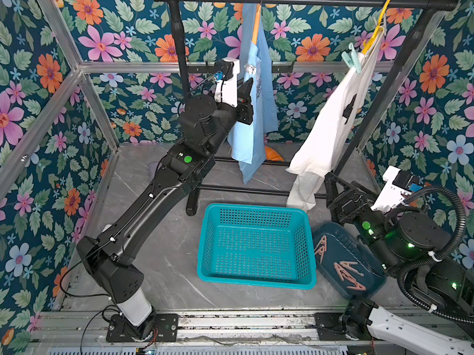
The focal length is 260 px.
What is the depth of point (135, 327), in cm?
63.0
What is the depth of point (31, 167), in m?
0.755
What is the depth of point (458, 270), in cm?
42.1
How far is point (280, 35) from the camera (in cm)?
87.4
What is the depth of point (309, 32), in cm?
86.1
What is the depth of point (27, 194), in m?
0.745
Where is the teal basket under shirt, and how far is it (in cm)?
(272, 249), 90.2 cm
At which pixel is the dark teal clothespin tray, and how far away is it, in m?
(340, 254), 0.890 m
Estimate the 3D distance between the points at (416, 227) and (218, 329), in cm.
61.8
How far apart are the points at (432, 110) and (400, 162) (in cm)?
23.4
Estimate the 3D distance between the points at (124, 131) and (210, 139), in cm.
84.5
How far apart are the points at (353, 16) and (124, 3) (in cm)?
72.6
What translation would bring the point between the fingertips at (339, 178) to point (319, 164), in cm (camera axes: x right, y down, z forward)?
0.7, -3.5, 14.4
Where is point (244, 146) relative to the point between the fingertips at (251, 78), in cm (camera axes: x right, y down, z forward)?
-1.3, 15.1, 6.6
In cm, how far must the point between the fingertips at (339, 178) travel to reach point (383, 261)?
19.2
